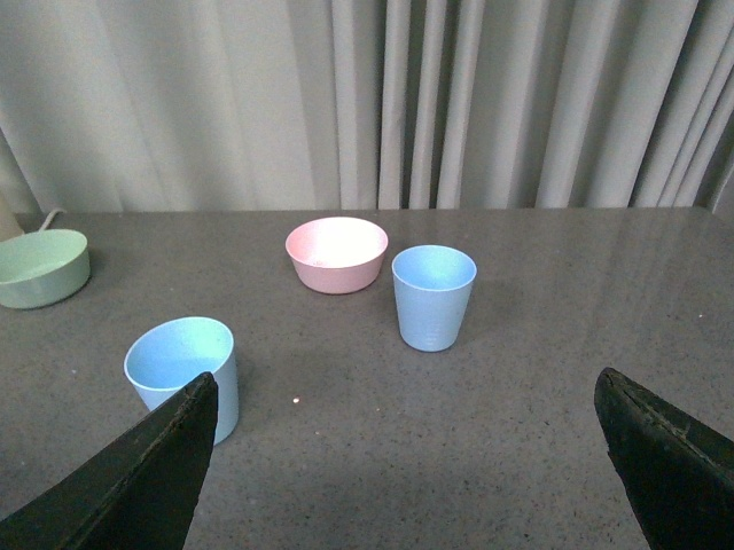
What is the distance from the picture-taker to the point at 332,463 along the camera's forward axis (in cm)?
34.0

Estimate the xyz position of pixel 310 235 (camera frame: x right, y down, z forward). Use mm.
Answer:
(-72, -57, 577)

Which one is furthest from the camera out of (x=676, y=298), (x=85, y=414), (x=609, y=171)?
(x=609, y=171)

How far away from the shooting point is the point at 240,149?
0.672 metres

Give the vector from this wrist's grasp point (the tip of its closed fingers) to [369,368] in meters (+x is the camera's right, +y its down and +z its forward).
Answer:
(-0.006, 0.059, 0.322)

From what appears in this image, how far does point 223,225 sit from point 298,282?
20.4 cm

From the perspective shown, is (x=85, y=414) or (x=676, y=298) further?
(x=676, y=298)

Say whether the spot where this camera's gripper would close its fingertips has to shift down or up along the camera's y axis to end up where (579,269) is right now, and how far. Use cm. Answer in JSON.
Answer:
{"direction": "up", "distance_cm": 3.6}

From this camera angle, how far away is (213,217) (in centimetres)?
70.3

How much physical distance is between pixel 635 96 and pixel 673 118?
61mm

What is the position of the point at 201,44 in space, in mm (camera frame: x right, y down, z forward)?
(-217, -309, 591)

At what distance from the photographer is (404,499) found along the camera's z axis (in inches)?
12.41

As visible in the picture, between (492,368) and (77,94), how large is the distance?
65.3 centimetres

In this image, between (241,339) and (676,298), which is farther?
(676,298)

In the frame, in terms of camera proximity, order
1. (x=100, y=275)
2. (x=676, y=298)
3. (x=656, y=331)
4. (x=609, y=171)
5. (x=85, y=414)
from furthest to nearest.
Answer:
(x=609, y=171) → (x=100, y=275) → (x=676, y=298) → (x=656, y=331) → (x=85, y=414)

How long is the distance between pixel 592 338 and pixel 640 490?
1.330 feet

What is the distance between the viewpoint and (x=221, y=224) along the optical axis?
0.680m

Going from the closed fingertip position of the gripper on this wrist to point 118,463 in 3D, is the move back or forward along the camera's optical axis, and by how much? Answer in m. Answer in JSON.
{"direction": "back", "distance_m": 0.030}

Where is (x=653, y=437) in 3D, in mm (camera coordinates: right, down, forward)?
(51, 28, 81)

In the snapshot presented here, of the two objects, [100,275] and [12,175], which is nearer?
[100,275]

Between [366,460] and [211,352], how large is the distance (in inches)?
5.93

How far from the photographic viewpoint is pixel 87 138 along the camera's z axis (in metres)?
0.667

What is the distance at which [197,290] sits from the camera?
535 mm

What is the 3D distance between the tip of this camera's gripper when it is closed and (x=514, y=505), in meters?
0.264

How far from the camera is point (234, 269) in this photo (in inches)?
22.55

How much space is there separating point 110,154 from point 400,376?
1.846 ft

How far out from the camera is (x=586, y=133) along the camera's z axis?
25.53 inches
